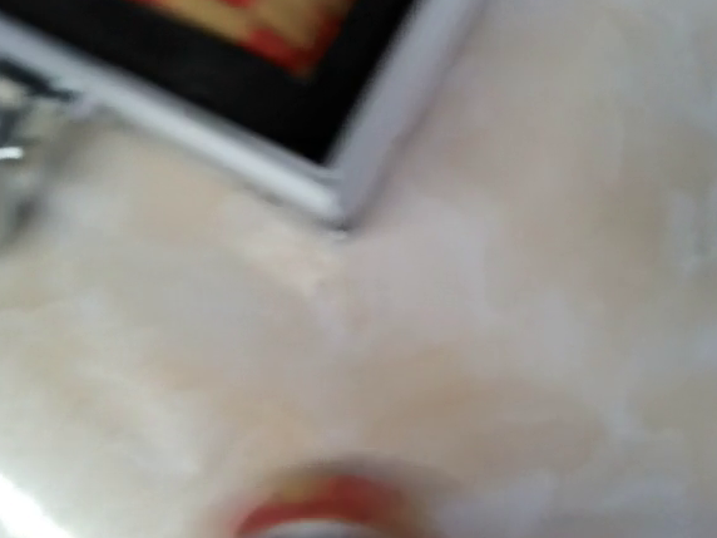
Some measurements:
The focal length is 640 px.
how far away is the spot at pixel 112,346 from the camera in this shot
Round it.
Roughly 11 cm
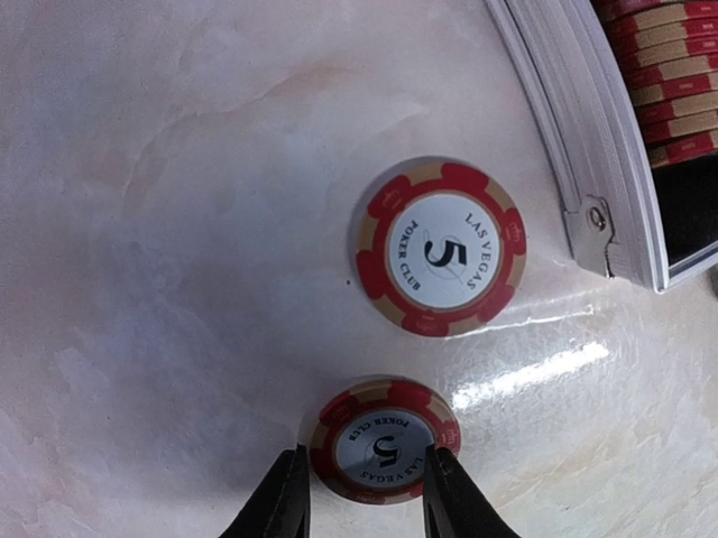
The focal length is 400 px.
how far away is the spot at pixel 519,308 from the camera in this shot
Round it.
Roughly 9 cm
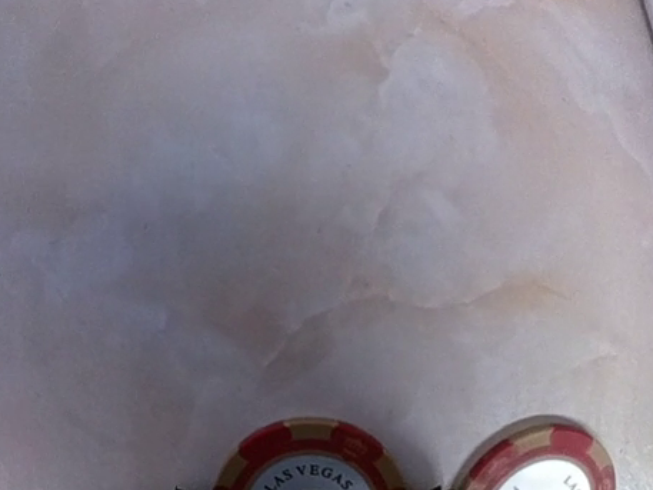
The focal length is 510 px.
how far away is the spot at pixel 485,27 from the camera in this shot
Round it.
Roughly 10 cm
